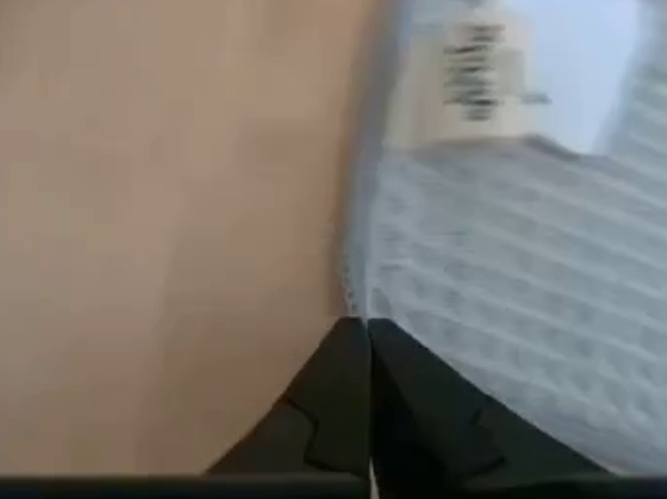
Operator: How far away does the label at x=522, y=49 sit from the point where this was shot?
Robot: 0.137 meters
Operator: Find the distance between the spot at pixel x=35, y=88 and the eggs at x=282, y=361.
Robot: Eggs not found
